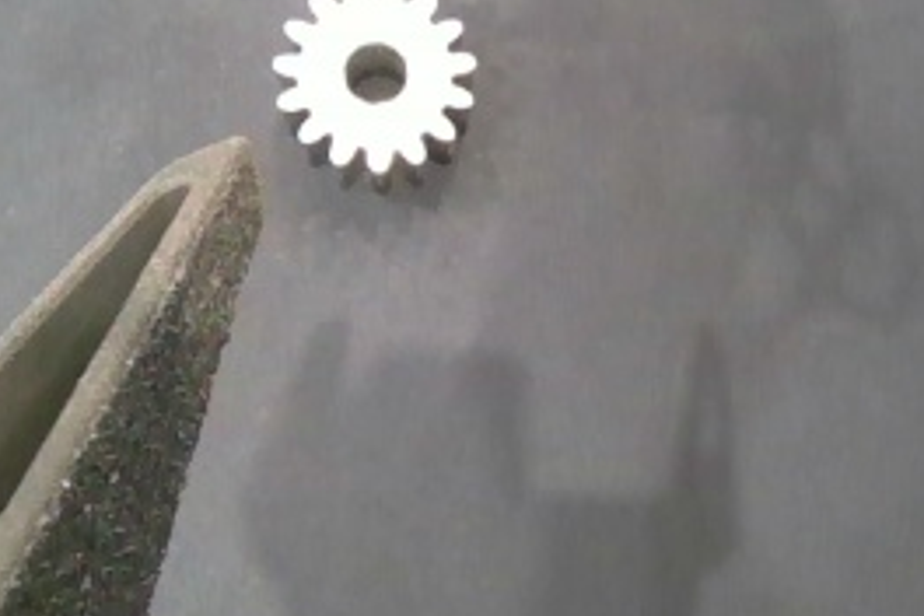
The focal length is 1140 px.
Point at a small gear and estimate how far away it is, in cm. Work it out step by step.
Pixel: (379, 99)
Opposite edges: (289, 37), (464, 116)
Span in the image = sqrt((464 - 289)**2 + (116 - 37)**2) = 192 px
Real span ~ 4.9 cm
Distance from the camera = focal length * real span / span in the image = 1140 * 4.9 / 192 = 29.1 cm
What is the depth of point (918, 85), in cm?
34.8
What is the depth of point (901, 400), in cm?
33.6
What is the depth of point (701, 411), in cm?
32.7
